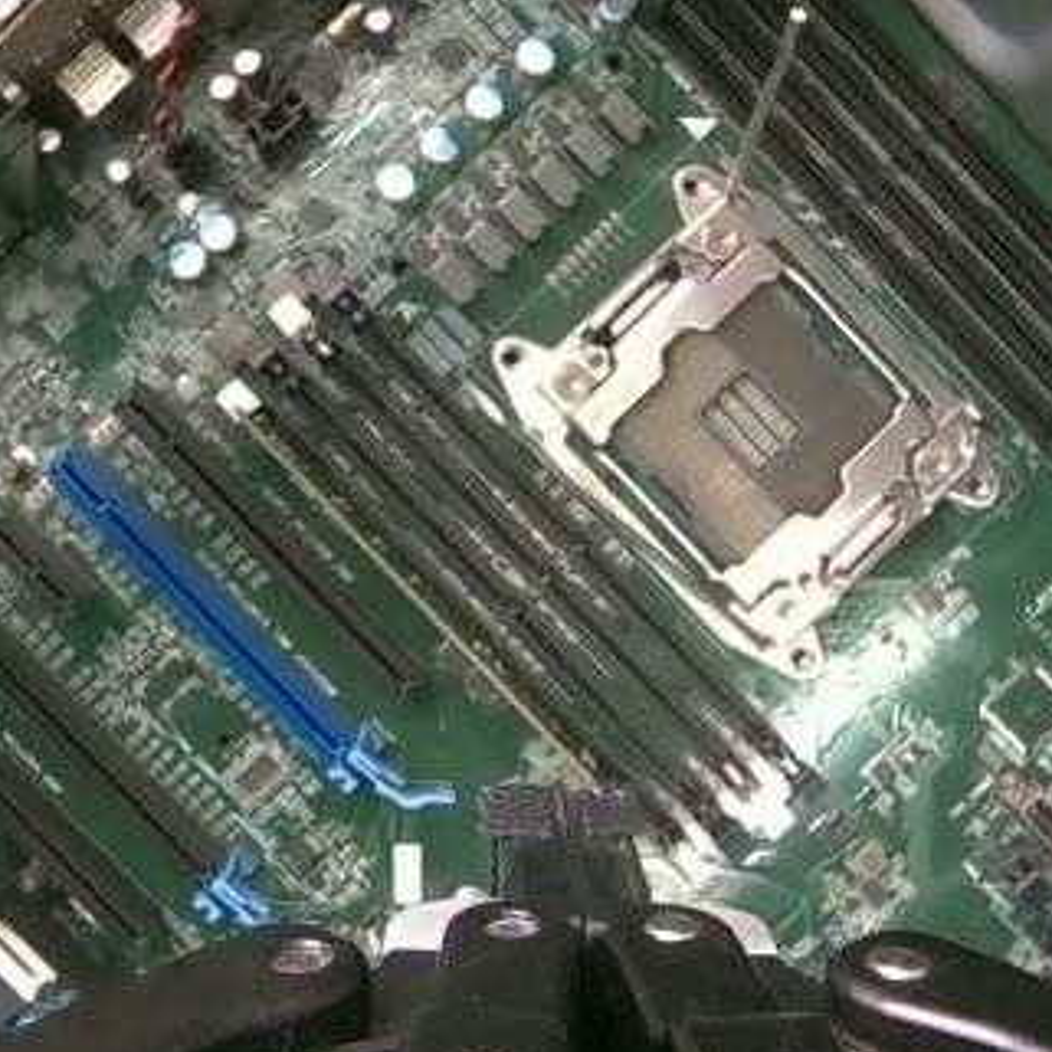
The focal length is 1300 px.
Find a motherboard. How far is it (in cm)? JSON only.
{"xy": [450, 424], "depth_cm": 28.5}
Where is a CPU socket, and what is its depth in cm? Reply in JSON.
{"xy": [742, 408], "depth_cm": 29.0}
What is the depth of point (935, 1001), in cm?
9.5
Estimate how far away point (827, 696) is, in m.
0.29
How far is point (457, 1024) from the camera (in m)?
0.09
